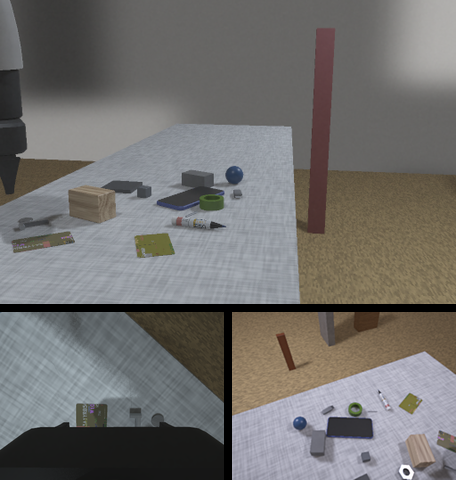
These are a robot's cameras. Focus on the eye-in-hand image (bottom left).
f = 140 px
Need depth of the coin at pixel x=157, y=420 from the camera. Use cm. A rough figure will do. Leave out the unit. 25
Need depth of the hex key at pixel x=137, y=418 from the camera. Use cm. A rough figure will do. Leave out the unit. 24
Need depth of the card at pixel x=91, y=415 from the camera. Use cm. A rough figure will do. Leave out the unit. 24
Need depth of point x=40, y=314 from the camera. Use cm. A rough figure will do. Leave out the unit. 21
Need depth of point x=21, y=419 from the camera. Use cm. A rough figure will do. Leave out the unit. 24
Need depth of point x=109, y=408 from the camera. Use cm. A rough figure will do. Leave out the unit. 24
